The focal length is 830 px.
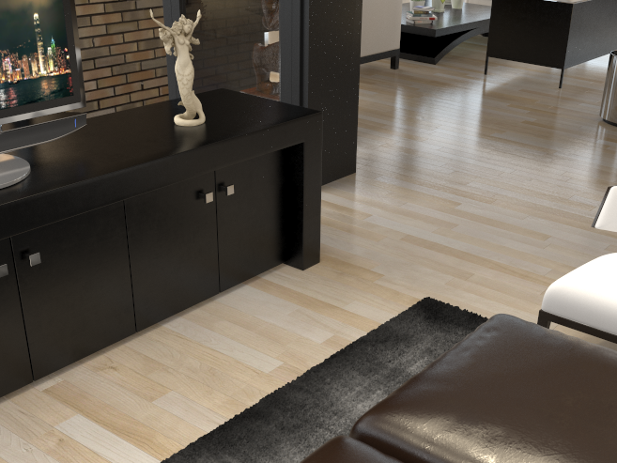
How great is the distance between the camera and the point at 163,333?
11.1 feet

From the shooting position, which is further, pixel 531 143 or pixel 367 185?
pixel 531 143

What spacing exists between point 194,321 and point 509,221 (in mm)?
1994

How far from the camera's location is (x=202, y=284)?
3.55 metres

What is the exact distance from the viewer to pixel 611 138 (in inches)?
244

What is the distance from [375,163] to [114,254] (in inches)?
105

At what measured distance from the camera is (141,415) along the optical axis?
2.85 m

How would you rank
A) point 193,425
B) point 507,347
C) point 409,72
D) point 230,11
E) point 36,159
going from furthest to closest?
point 409,72 → point 230,11 → point 36,159 → point 193,425 → point 507,347

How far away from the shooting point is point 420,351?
3233 mm

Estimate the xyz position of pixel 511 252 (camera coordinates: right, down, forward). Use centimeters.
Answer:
(104, 10, 419)

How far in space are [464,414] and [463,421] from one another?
3cm

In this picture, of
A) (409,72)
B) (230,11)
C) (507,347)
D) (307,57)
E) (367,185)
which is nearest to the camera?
(507,347)

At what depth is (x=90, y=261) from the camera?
306 cm

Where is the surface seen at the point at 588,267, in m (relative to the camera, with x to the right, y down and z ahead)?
(1.03, 0.13, 2.99)

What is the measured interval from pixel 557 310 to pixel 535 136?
354 cm

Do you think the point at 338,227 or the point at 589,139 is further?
the point at 589,139

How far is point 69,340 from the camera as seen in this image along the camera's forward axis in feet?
10.1

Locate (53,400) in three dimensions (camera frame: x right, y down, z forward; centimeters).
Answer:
(-89, 59, 294)

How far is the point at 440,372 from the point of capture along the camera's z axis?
2259 millimetres

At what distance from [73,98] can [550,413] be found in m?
2.03

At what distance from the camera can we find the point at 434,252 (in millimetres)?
4177

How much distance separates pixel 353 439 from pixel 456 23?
24.2 feet
